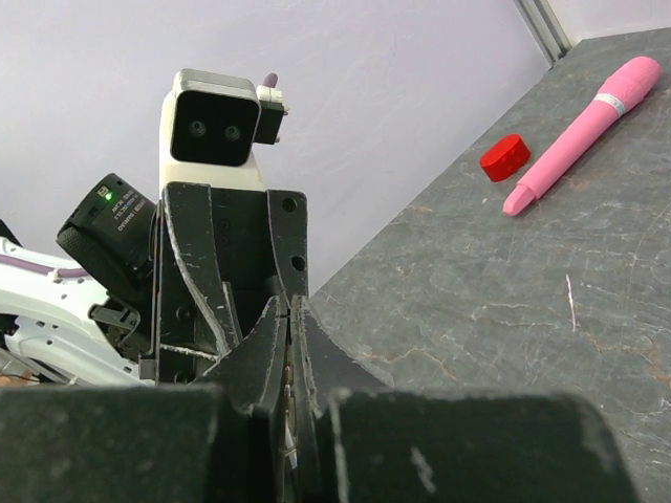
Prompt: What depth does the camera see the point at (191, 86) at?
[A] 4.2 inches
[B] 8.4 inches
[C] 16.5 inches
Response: B

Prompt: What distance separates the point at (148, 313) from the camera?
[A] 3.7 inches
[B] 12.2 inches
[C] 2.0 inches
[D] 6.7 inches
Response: B

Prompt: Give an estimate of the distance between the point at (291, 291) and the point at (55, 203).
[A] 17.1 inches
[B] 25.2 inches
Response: B

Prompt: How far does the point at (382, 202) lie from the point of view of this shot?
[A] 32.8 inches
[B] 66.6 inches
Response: A

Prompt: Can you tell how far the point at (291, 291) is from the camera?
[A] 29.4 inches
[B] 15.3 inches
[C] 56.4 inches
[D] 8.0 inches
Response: D

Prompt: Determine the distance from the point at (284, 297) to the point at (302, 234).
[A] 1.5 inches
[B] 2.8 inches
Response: A

